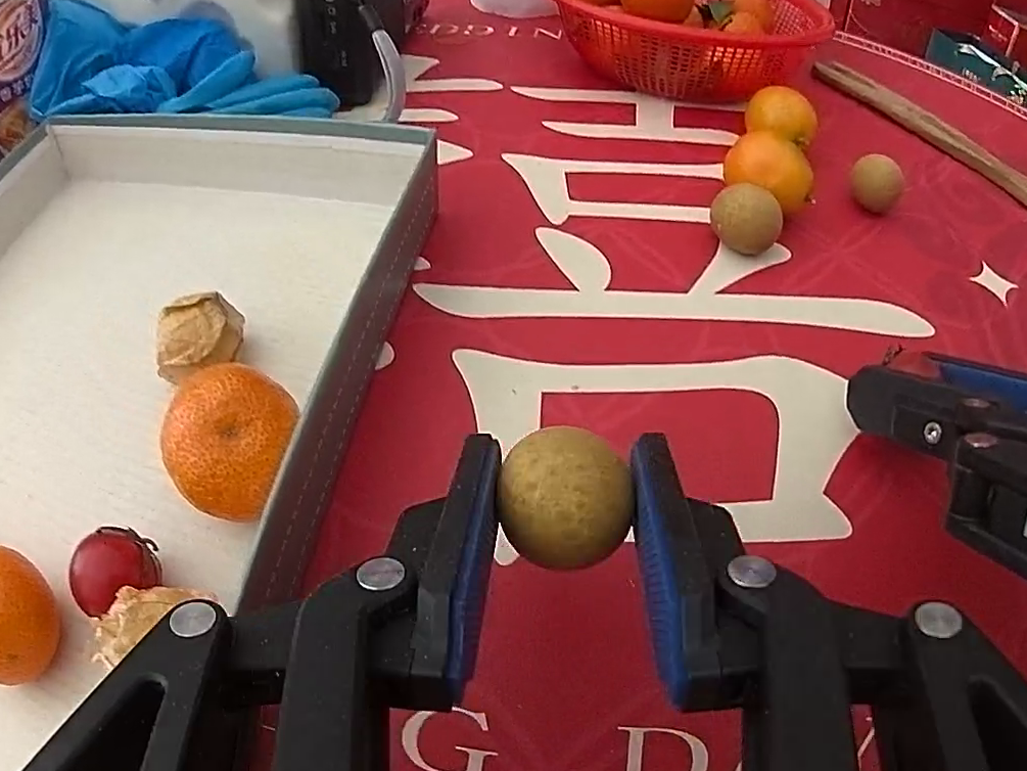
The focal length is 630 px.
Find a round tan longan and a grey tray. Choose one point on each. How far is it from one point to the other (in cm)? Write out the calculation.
Round tan longan: at (565, 499), depth ~ 10.2 cm
Grey tray: at (333, 376), depth ~ 14.1 cm
Difference across the image ~ 5.7 cm
Depth difference = 14.1 - 10.2 = 3.9 cm
Total distance = sqrt(difference across the image**2 + depth difference**2) = sqrt(5.7**2 + 3.9**2) = 6.9 cm
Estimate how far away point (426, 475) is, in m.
0.157
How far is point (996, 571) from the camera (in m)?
0.135
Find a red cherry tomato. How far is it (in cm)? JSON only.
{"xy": [108, 571], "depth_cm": 10.4}
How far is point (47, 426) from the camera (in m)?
0.147
